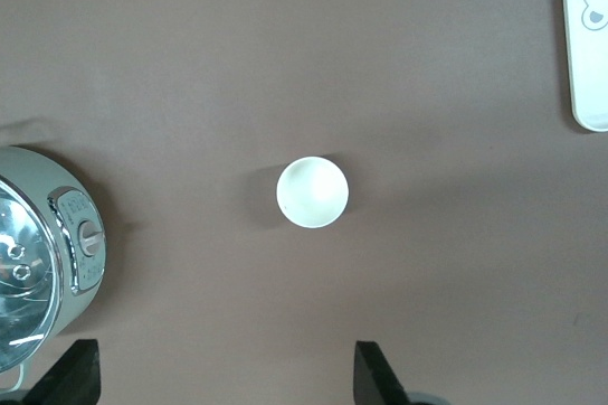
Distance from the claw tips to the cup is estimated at 320 millimetres.
